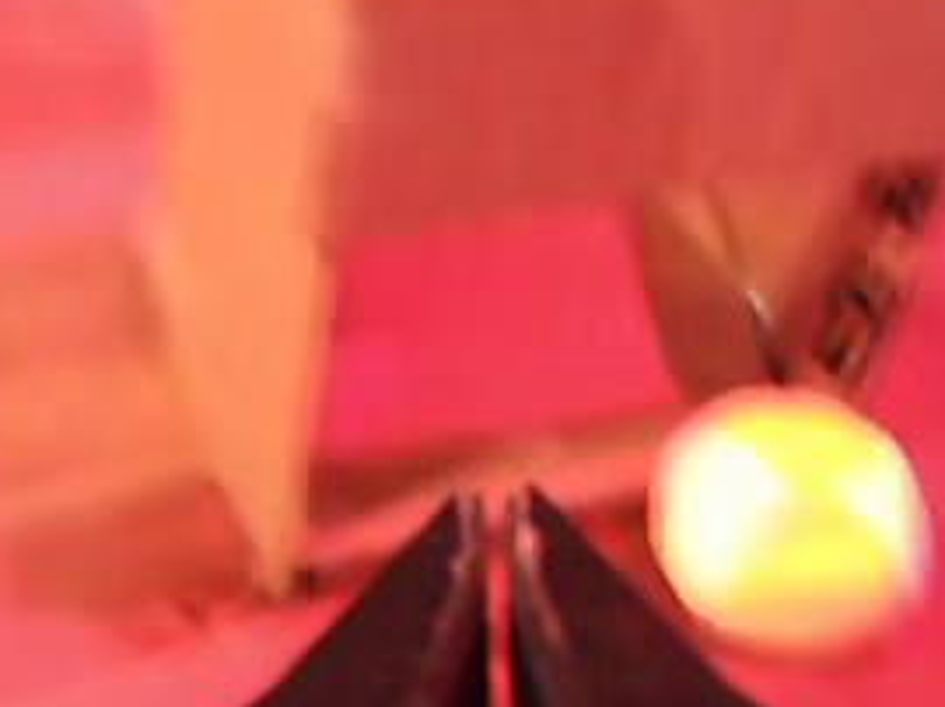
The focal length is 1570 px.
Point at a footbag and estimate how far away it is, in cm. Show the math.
Location: (796, 526)
Opposite edges: (649, 523), (929, 523)
Size in the image = 929 − 649 = 280 px
Real size ≈ 6.2 cm
Distance from the camera = focal length × real size ÷ size in the image = 1570 × 6.2 ÷ 280 = 34.8 cm
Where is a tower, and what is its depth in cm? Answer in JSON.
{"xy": [596, 40], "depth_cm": 28.1}
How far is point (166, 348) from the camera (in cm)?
40.9
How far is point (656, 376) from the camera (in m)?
0.392
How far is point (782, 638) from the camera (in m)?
0.358
